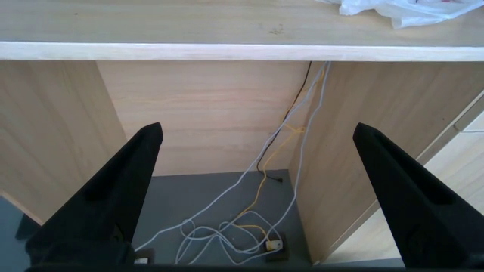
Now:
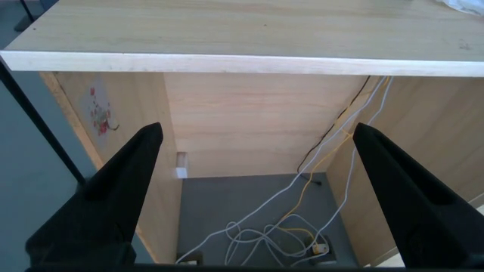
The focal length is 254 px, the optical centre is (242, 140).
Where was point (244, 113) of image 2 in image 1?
[190, 110]
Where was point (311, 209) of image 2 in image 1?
[269, 206]
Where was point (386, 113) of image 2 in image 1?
[326, 108]
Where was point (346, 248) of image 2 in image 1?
[301, 245]
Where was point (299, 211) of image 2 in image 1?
[256, 208]
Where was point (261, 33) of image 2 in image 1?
[44, 20]
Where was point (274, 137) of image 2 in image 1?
[226, 133]
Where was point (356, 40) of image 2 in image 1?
[141, 25]
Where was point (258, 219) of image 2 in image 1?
[214, 216]
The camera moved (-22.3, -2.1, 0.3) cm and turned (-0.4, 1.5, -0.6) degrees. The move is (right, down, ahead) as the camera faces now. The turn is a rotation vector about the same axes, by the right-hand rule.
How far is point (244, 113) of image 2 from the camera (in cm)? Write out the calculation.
Match in image 1: (190, 110)
Lens distortion: small
Corrected for the turn = (190, 110) rotated by (0.4, -1.5, 0.6) degrees = (183, 107)
Disparity in x = 183 − 244 = -61 px
Pixels from centre = 183 − 242 = -59 px
Depth = (focal length × move right − pixels from centre × move ahead) ÷ disparity = (254 × (-22.3) − (-59) × 0.3) ÷ (-61) = (-5664.2 − (-17.7)) ÷ (-61) = -5646.5 ÷ (-61) = 92.6 cm
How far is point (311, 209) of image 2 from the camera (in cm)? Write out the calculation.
Match in image 1: (269, 206)
Lens distortion: small
Corrected for the turn = (269, 206) rotated by (0.4, -1.5, 0.6) degrees = (262, 204)
Disparity in x = 262 − 311 = -49 px
Pixels from centre = 262 − 242 = 20 px
Depth = (focal length × move right − pixels from centre × move ahead) ÷ disparity = (254 × (-22.3) − 20 × 0.3) ÷ (-49) = (-5664.2 − 6) ÷ (-49) = -5670.2 ÷ (-49) = 115.7 cm
